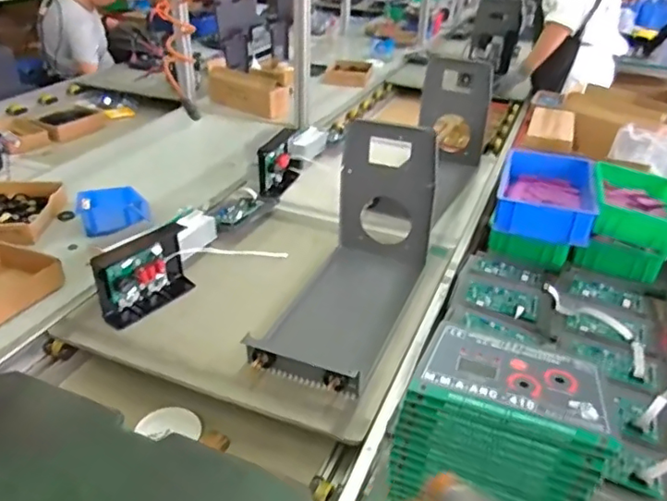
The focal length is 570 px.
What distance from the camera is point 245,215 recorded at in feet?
4.320

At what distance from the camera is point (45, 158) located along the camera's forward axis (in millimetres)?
1718

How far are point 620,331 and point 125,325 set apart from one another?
35.01 inches

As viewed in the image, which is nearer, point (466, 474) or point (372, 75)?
point (466, 474)

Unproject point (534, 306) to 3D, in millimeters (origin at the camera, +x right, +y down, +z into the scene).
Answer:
(386, 107, 1101)

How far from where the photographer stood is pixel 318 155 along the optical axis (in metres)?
1.652

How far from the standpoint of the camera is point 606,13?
7.160ft

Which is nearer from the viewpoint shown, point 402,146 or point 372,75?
point 402,146

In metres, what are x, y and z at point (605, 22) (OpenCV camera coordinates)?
(1.042, -0.872, 2.194)

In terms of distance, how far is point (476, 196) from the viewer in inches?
59.70

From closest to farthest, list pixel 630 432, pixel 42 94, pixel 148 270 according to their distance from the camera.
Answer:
pixel 630 432 → pixel 148 270 → pixel 42 94

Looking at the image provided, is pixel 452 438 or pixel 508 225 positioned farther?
pixel 508 225

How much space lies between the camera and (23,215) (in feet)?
4.223

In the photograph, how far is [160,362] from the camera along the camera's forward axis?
0.970 metres

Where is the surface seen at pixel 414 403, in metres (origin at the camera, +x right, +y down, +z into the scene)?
(0.083, 0.158, 0.591)

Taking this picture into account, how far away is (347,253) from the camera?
47.47 inches

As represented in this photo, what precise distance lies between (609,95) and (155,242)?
1467mm

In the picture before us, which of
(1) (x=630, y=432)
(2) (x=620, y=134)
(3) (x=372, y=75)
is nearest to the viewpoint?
(1) (x=630, y=432)

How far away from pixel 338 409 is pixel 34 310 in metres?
0.582

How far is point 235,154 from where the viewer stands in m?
1.665

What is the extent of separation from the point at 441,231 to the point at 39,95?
163.8 centimetres

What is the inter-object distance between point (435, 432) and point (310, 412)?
1.053 ft

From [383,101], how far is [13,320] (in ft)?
5.597
